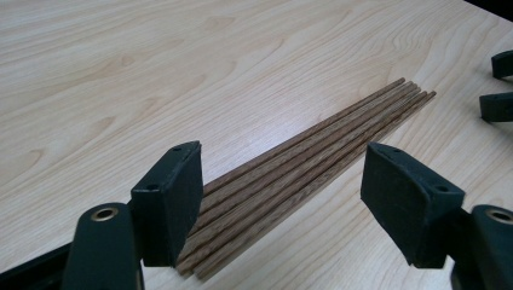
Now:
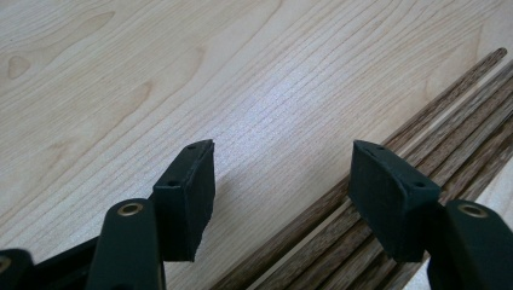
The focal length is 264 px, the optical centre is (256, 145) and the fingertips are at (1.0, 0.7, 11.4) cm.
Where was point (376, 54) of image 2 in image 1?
[333, 74]
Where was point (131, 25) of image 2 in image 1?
[193, 47]
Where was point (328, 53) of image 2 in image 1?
[306, 71]
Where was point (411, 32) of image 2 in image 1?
[352, 66]
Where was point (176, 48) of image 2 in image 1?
[219, 60]
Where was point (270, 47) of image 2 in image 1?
[274, 65]
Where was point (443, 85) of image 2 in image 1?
[368, 91]
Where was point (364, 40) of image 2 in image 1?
[326, 67]
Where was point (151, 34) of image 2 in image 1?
[205, 52]
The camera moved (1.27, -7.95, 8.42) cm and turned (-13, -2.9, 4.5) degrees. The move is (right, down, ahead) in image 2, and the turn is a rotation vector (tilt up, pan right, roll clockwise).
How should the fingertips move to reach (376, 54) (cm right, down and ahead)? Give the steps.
Match in image 1: (333, 74)
Lens distortion: small
With the camera's turn undone = (333, 74) rotated by (13, 2.9, -4.5) degrees = (347, -5)
Shift in y = -5 − 54 = -59 px
Pixels from centre = -5 − 145 = -150 px
Depth = (focal length × move down − pixels from centre × move ahead) / shift = (264 × (-7.95) − (-150) × 8.42) / (-59) = (-2098.8 − (-1263)) / (-59) = -835.8 / (-59) = 14.2 cm
Right of the camera = (x − centre x) × depth / focal length = (376 − 256) × 14.2 / 264 = 6.5 cm
Down from the camera = (y − centre y) × depth / focal length = (54 − 145) × 14.2 / 264 = -4.9 cm
Offset = (right, down, depth) − fingertips = (6.5, -4.9, 14.2) − (1.0, 0.7, 11.4) = (5.5, -5.6, 2.8) cm
Is that point where the fingertips would close? no
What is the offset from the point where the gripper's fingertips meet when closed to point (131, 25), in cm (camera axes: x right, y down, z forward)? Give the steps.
Match in image 1: (193, 47)
Lens distortion: small
With the camera's turn undone = (193, 47) rotated by (13, 2.9, -4.5) degrees = (190, -21)
Shift in x = 190 − 131 = 59 px
Pixels from centre = 190 − 256 = -66 px
Depth = (focal length × move right − pixels from centre × move ahead) / shift = (264 × 1.27 − (-66) × 8.42) / 59 = (335.28 − (-555.72)) / 59 = 891 / 59 = 15.1 cm
Right of the camera ≈ -7.3 cm
Down from the camera ≈ -6.9 cm
Offset = (right, down, depth) − fingertips = (-7.3, -6.9, 15.1) − (1.0, 0.7, 11.4) = (-8.3, -7.6, 3.7) cm
Is that point where the fingertips would close? no
